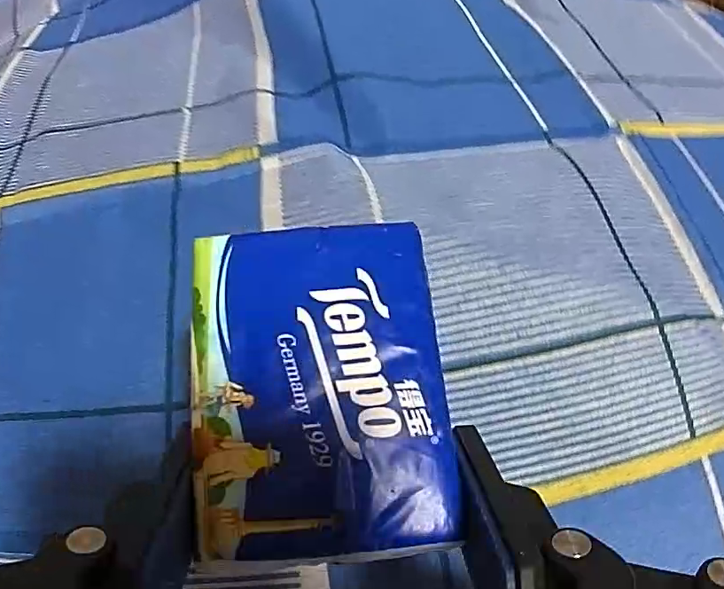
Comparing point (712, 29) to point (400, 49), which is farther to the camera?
point (712, 29)

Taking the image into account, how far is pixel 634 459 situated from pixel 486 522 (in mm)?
100

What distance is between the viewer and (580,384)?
17.2 centimetres

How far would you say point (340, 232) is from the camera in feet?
0.404

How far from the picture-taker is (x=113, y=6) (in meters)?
0.319

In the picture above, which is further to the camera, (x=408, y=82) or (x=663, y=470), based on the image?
(x=408, y=82)

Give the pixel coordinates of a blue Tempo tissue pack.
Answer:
[331,382]

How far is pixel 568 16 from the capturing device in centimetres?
30.9

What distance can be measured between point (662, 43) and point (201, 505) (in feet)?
1.250

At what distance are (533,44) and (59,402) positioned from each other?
30.2 centimetres

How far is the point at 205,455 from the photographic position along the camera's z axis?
9.7cm

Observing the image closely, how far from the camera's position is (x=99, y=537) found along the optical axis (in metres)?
0.071

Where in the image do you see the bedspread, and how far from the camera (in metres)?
[509, 72], 0.269 metres

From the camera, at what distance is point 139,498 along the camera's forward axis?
0.083 m

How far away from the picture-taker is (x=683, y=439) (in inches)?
6.31

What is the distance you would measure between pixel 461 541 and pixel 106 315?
152 mm

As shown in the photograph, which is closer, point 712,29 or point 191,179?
point 191,179

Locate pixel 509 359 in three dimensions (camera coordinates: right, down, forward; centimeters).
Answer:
(5.0, 2.2, 17.7)

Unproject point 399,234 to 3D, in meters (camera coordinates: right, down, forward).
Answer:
(0.009, -0.014, 0.125)
